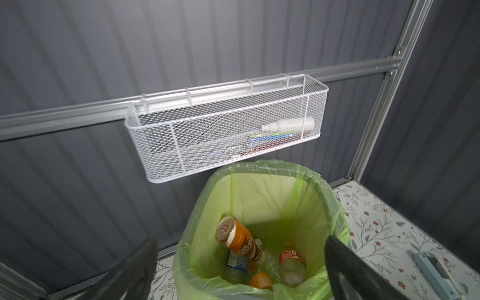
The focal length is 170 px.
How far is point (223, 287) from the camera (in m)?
0.21
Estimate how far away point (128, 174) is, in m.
0.41
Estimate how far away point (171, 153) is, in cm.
29.1
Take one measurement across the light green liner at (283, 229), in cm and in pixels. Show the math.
True span ≈ 26.2 cm
Endpoints: (184, 229), (349, 229)
Apparent span = 349 - 184 = 165 px
